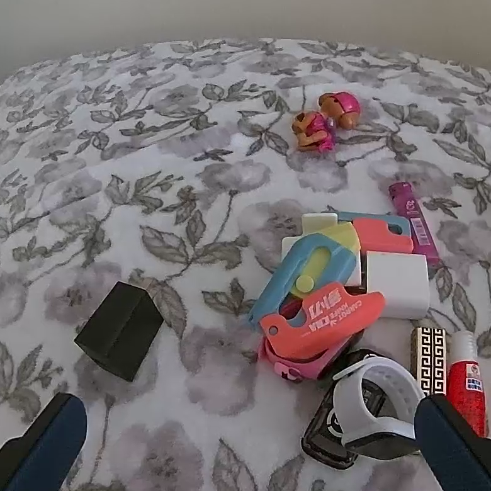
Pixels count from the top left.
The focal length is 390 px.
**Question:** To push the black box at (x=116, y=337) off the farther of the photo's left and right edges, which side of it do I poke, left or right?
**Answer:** left

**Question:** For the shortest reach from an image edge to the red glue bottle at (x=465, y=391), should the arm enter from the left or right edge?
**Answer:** right

